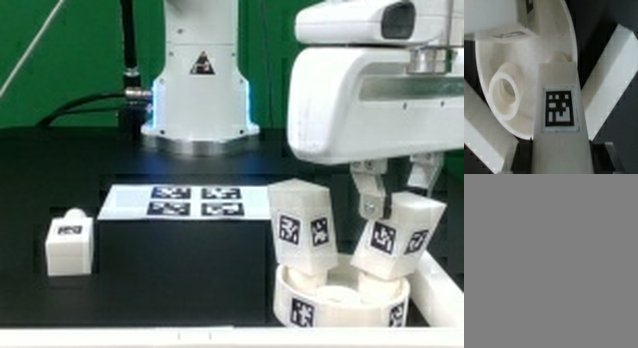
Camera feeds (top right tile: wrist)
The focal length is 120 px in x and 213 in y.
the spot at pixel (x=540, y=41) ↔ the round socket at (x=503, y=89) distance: 2 inches
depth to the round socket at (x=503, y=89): 6 inches
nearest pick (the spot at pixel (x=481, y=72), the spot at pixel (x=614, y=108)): the spot at pixel (x=481, y=72)
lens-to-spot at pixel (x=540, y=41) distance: 6 inches
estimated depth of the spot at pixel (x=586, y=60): 6 inches
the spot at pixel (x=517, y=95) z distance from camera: 5 inches
